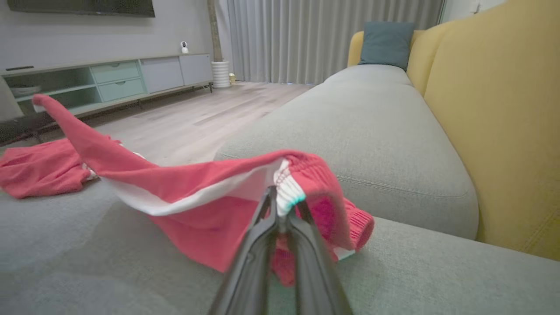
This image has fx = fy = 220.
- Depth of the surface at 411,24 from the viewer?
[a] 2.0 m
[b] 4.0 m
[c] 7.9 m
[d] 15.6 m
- a
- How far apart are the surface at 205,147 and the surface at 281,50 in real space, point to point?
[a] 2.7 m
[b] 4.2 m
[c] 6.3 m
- a
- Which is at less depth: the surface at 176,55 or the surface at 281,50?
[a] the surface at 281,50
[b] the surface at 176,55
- b
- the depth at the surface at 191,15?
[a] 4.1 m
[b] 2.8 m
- b
